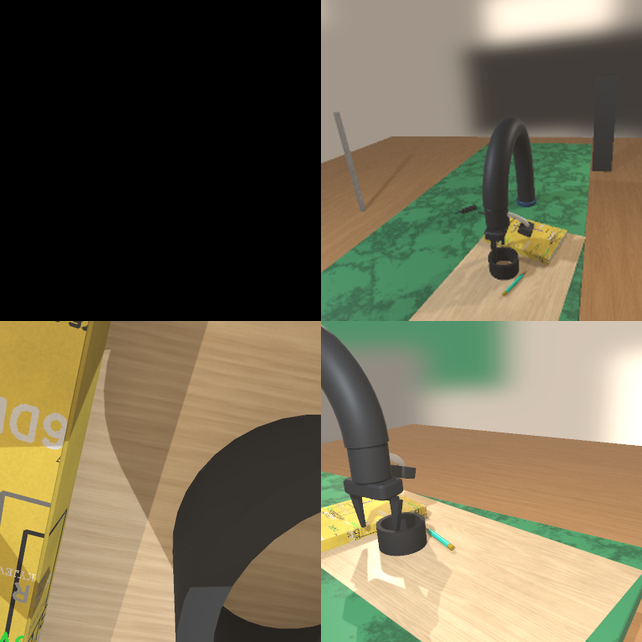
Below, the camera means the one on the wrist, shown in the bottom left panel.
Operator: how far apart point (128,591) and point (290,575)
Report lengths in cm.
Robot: Around 6 centimetres, point to point.
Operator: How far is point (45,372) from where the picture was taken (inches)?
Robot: Somewhere near 3 inches.
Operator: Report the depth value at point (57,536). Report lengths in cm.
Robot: 11 centimetres from the camera.
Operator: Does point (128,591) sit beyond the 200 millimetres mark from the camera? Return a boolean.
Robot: false
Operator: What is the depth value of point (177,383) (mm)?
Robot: 107 millimetres, roughly.
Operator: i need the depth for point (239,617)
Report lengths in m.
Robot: Maybe 0.13 metres.
